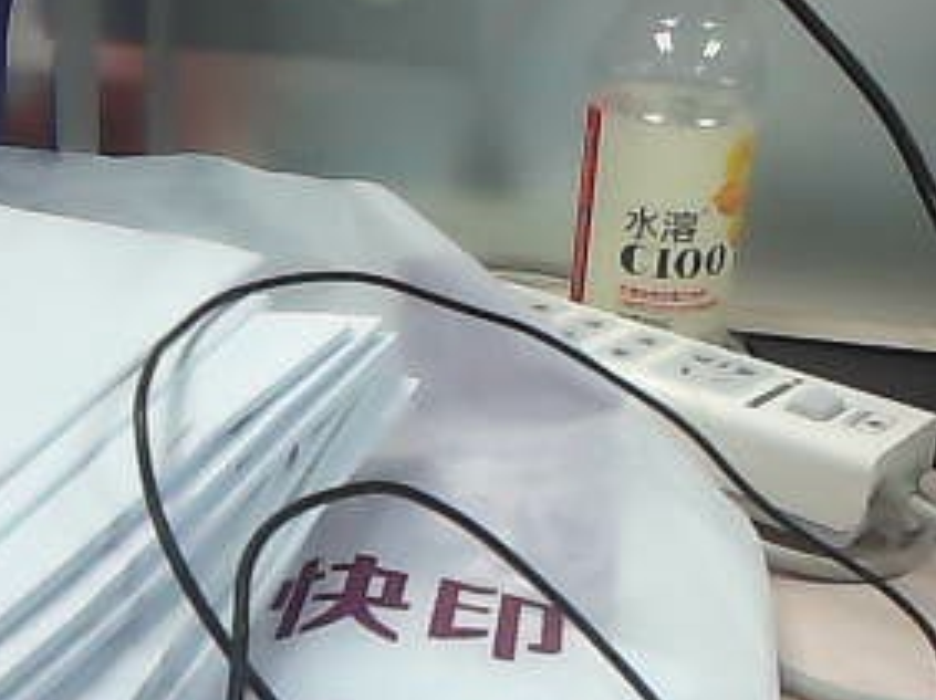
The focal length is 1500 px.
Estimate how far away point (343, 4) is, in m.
0.624
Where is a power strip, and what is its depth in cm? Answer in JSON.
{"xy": [821, 446], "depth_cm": 46.6}
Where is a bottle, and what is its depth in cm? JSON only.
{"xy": [672, 131], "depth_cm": 54.5}
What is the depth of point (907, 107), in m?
0.652
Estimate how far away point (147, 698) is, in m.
0.293
